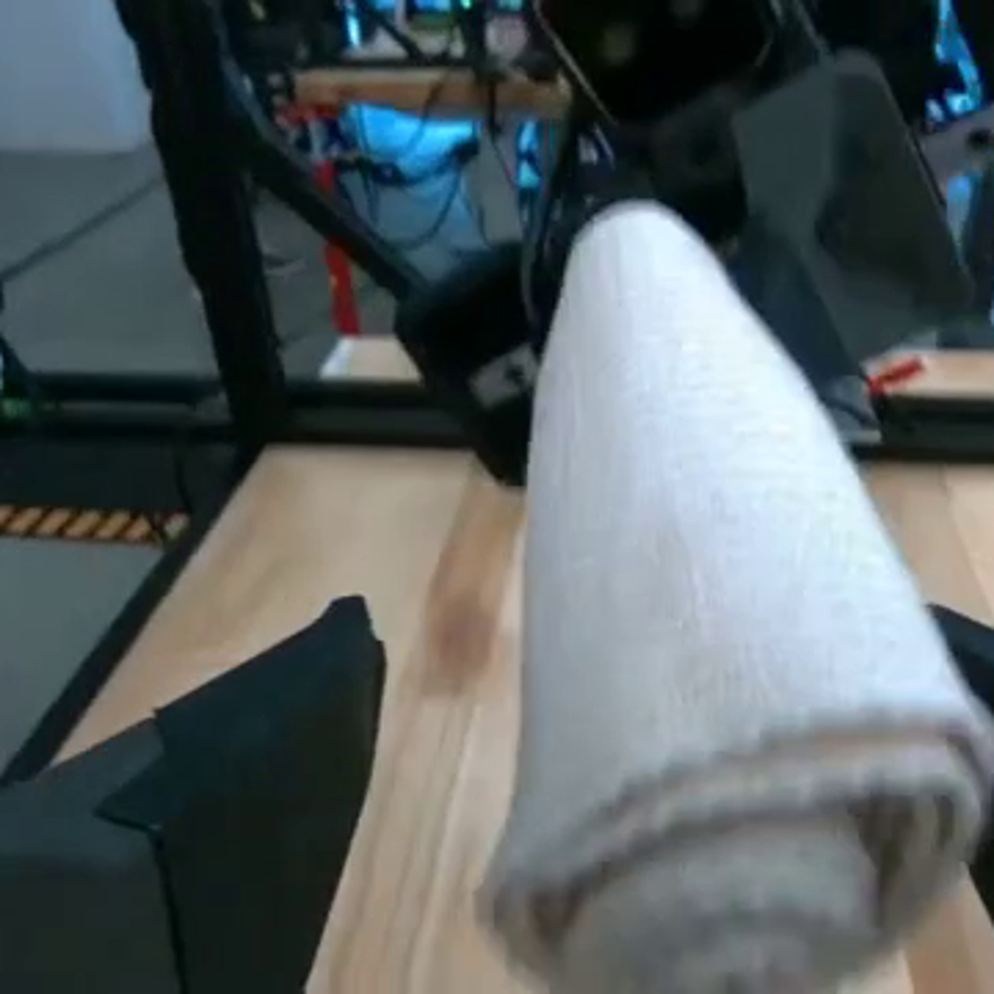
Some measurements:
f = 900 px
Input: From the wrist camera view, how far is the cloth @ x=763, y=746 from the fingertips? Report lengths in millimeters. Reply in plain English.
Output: roughly 43 mm
